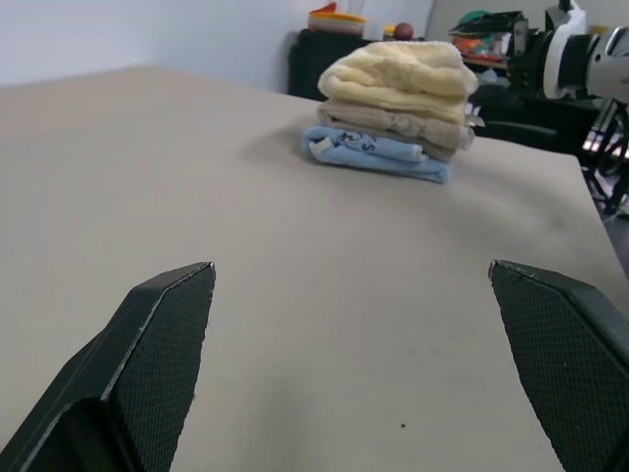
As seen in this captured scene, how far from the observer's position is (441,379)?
19.6 centimetres

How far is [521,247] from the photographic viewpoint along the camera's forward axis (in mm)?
330

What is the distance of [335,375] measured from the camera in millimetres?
189

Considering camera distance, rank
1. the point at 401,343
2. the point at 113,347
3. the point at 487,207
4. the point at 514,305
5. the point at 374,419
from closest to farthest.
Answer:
1. the point at 113,347
2. the point at 514,305
3. the point at 374,419
4. the point at 401,343
5. the point at 487,207

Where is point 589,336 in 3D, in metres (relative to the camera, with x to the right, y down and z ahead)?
(0.046, 0.017, 0.066)

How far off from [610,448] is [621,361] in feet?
0.047

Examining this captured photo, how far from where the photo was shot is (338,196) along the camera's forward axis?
0.378 meters

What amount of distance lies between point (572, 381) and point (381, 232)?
0.828ft

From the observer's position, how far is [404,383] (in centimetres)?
19.0

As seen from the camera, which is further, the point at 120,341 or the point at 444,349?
the point at 444,349

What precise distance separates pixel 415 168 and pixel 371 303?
23.4 cm

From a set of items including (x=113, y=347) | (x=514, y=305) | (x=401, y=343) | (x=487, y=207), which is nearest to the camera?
(x=113, y=347)

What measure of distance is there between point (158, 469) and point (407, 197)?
0.355 m

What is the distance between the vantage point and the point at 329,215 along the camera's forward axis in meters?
0.340

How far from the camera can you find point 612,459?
0.201 feet

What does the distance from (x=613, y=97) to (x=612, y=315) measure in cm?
40.6

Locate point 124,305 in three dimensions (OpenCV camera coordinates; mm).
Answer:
(-34, 13, 73)

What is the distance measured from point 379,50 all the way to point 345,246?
270 millimetres

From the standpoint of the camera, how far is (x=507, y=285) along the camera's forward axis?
9.5cm

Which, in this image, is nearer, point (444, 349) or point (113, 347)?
point (113, 347)

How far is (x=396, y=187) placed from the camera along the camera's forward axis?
1.354 feet

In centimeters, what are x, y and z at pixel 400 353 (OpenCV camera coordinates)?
(4.4, 6.1, 20.7)

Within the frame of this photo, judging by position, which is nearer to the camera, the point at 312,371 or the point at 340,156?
the point at 312,371
